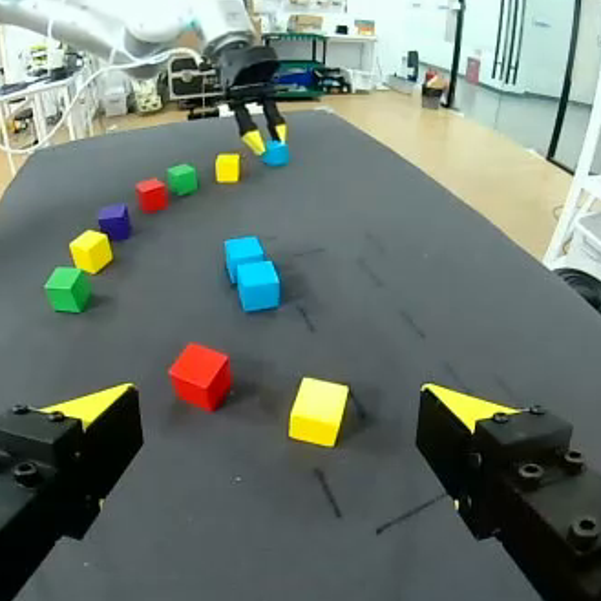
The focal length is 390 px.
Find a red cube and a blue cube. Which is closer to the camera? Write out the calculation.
Red cube: pixel (201, 377), depth: about 23.2 cm
Blue cube: pixel (258, 287), depth: about 31.3 cm
Compare the depths: 23.2 < 31.3
Closer to the camera: red cube
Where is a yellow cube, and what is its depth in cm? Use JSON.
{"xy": [320, 406], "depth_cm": 21.7}
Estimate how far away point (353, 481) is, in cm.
20.4
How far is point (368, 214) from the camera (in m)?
0.467
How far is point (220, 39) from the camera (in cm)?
53.9
